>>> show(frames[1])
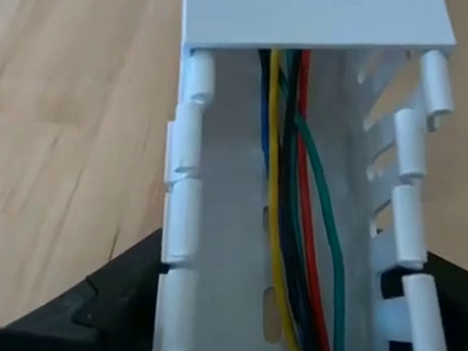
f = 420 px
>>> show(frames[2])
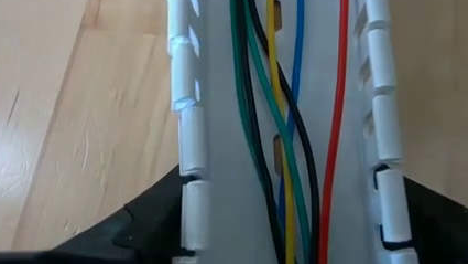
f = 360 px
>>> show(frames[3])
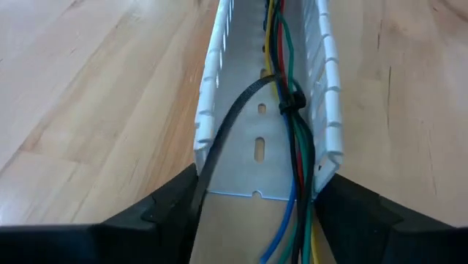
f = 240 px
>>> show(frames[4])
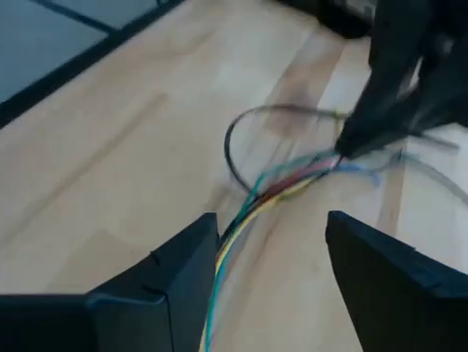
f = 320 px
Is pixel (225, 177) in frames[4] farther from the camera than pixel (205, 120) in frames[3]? yes
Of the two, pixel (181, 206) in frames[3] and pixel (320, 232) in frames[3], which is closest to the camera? pixel (181, 206) in frames[3]
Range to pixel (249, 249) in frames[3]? approx. 3.9 inches
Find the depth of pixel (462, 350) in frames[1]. approx. 2.6 inches
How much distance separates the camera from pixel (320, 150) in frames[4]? approx. 10.2 inches
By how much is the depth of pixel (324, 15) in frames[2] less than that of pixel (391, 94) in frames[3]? 1.2 inches
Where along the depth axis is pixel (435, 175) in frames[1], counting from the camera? approx. 4.7 inches
